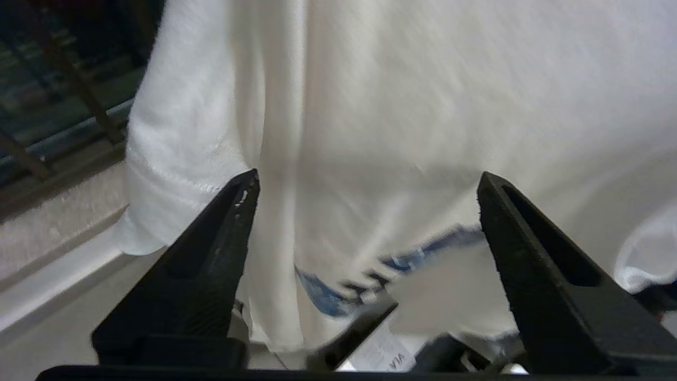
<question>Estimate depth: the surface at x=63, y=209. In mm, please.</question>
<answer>Around 657 millimeters.</answer>
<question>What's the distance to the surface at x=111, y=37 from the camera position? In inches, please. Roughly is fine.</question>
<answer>22 inches from the camera.</answer>
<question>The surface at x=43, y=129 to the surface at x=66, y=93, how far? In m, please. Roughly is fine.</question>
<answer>Straight line: 0.09 meters.</answer>
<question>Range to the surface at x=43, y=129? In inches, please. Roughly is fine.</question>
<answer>Around 24 inches.</answer>
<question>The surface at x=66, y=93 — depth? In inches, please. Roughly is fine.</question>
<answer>23 inches.</answer>
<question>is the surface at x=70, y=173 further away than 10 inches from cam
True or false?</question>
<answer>True.</answer>
